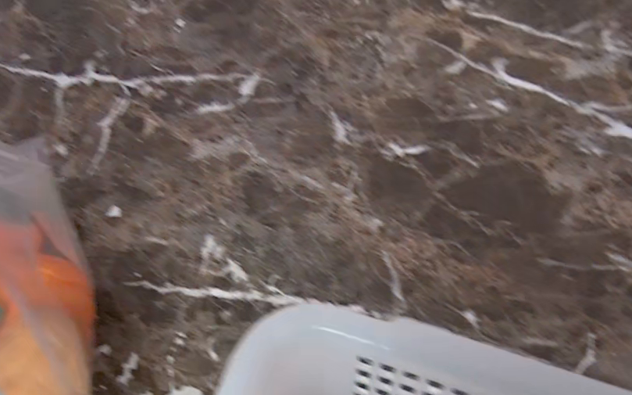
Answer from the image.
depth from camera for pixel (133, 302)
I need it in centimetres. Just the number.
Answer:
35.8
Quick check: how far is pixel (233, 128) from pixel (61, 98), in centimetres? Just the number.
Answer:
16.8
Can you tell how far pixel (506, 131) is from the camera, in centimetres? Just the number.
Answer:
38.4
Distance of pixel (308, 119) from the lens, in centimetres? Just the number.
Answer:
40.8
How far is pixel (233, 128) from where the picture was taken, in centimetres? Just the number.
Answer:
41.2
